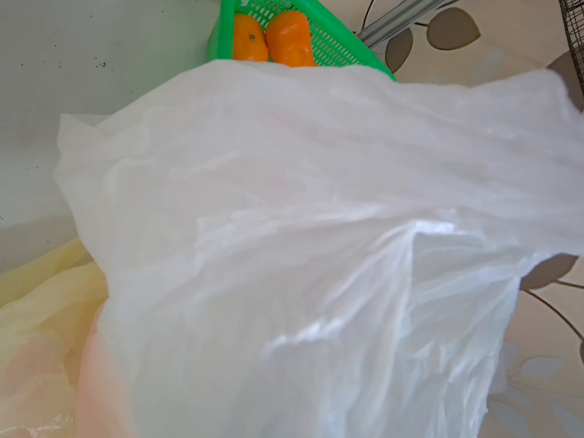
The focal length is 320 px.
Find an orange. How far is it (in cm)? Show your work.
Pixel: (289, 28)
Edge pixels: (267, 44), (311, 36)
Span in the image = √((311 - 267)² + (44 - 36)²) = 45 px
True span ≈ 5.6 cm
Depth = focal length × true span / span in the image = 320 × 5.6 / 45 = 39.8 cm
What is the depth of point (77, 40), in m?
0.32
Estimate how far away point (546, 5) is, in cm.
53.0
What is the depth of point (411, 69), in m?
0.69
